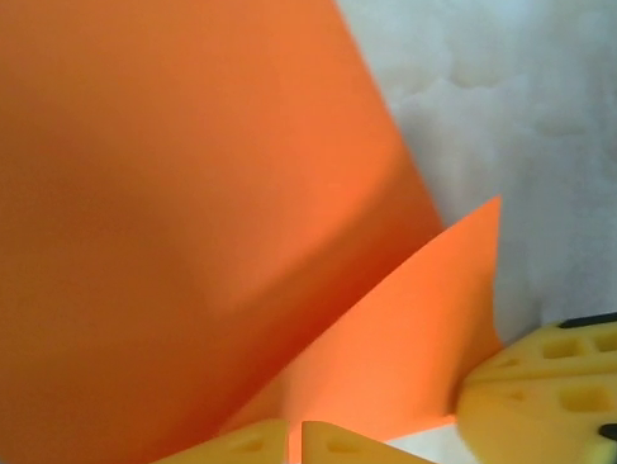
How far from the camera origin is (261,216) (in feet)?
0.318

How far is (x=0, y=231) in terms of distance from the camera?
74 mm

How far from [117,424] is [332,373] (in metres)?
0.046

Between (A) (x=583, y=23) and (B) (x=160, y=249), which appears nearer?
(B) (x=160, y=249)

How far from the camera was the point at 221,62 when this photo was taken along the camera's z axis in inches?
3.55

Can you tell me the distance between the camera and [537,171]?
0.475ft

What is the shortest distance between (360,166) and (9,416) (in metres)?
0.081

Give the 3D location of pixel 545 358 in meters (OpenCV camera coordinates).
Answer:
(0.061, 0.033, 0.129)

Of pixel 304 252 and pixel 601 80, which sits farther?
pixel 601 80

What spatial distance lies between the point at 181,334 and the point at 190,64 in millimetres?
48

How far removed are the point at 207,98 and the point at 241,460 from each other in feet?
0.200

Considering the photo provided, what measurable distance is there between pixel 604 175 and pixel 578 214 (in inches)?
0.69

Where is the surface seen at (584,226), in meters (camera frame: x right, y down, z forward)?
(0.089, -0.002, 0.163)

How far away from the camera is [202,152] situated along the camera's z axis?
90 millimetres

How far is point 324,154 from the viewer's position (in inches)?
4.08

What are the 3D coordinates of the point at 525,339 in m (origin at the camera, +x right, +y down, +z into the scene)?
(0.061, 0.030, 0.140)

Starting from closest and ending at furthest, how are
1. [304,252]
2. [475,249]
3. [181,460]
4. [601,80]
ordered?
1. [181,460]
2. [304,252]
3. [475,249]
4. [601,80]

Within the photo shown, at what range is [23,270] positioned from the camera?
0.251 feet

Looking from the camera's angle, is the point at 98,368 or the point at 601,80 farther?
the point at 601,80

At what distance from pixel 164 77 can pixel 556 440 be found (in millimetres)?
99

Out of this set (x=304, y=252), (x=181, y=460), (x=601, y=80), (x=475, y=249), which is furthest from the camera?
(x=601, y=80)

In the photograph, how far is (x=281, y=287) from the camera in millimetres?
102

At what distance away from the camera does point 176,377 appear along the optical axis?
0.092 metres
